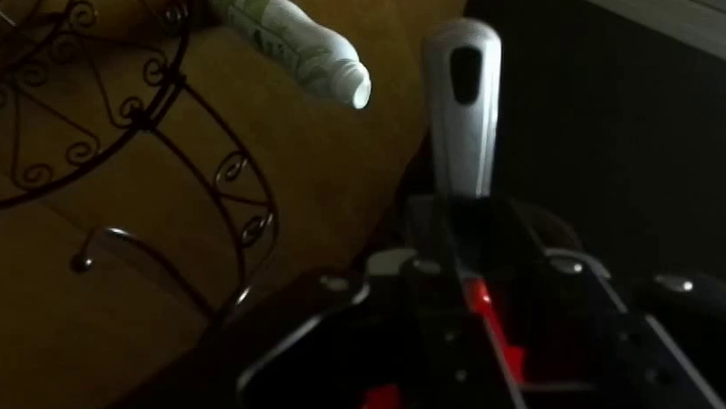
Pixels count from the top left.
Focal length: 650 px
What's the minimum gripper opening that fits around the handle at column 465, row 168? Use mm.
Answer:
Close to 17 millimeters.
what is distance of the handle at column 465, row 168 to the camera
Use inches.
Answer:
I'd estimate 6.2 inches.
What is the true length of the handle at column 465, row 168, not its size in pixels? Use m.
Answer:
Around 0.043 meters, longest side.
